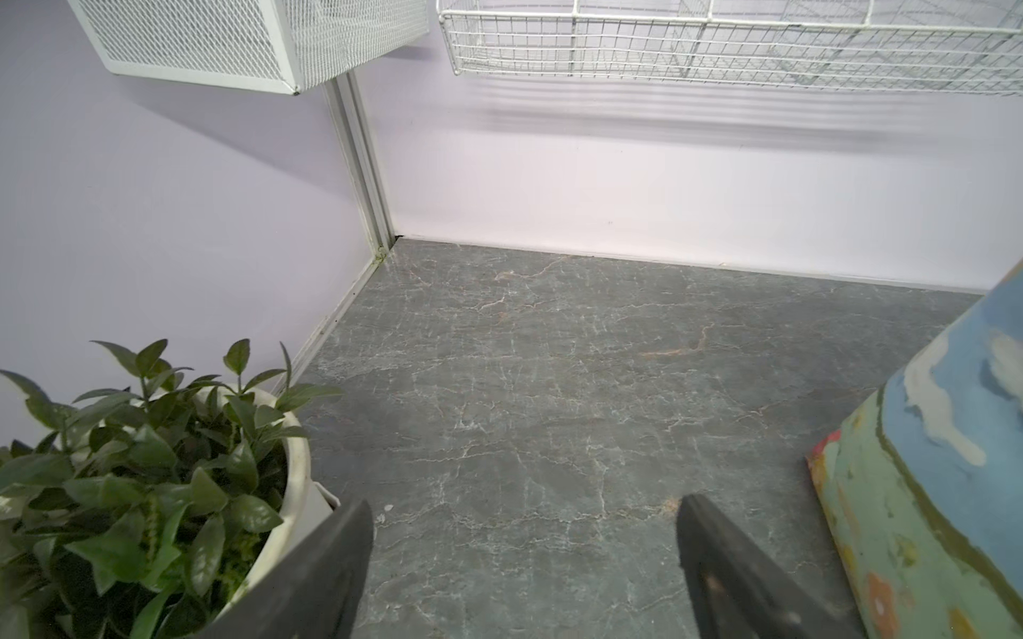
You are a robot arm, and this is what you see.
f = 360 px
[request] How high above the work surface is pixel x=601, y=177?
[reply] Its height is 10.9 centimeters.
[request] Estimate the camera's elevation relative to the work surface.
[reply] It's 34.1 centimeters up.
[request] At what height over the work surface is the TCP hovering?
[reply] The drop is 24.0 centimeters.
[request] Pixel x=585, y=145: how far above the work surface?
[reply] It's 15.1 centimeters up.
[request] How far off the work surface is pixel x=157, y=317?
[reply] Its height is 11.9 centimeters.
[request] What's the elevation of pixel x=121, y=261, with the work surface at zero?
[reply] Its height is 17.1 centimeters.
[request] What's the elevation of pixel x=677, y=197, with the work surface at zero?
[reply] Its height is 8.7 centimeters.
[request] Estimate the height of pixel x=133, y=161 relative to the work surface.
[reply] It's 22.7 centimeters up.
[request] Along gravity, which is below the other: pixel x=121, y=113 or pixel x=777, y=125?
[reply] It's pixel x=777, y=125.
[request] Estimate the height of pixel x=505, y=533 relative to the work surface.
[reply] It's 0.0 centimeters up.
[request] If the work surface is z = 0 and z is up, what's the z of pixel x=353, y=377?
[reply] It's 0.0 centimeters up.
